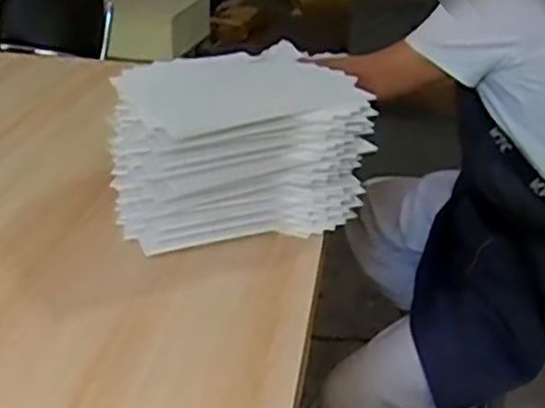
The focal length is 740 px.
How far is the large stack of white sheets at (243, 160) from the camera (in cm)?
98.1
